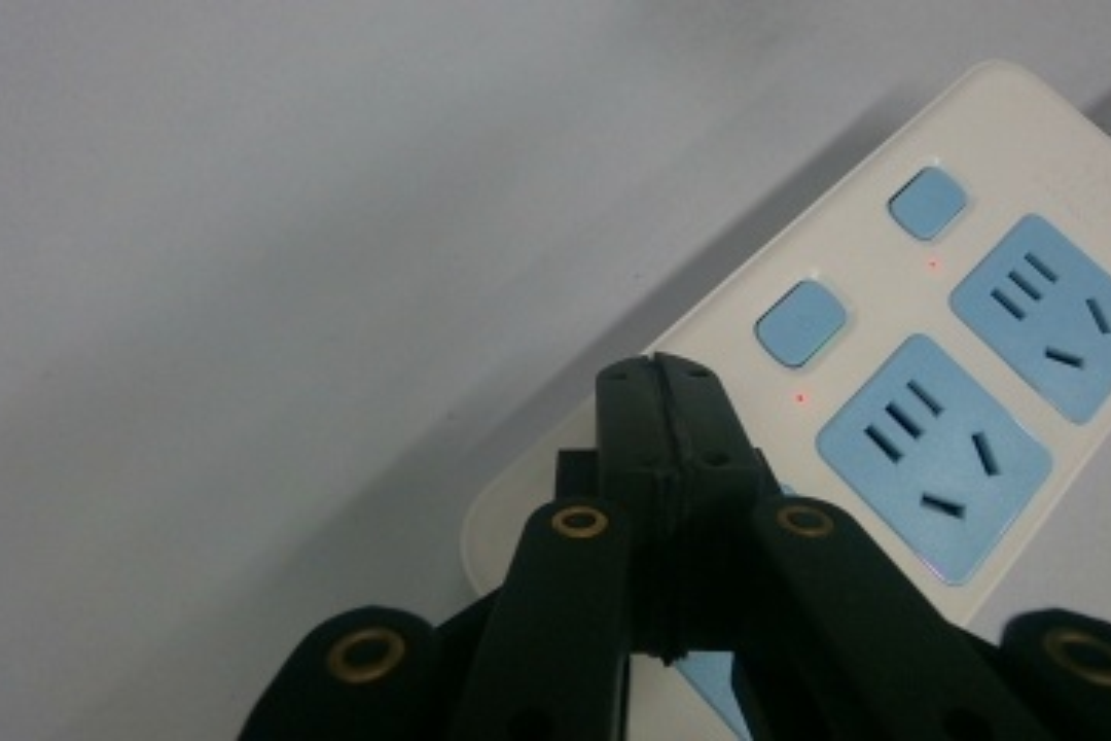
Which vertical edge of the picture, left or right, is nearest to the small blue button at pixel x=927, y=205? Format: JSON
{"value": "right"}
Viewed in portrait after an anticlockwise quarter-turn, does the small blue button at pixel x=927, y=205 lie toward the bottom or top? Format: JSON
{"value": "top"}
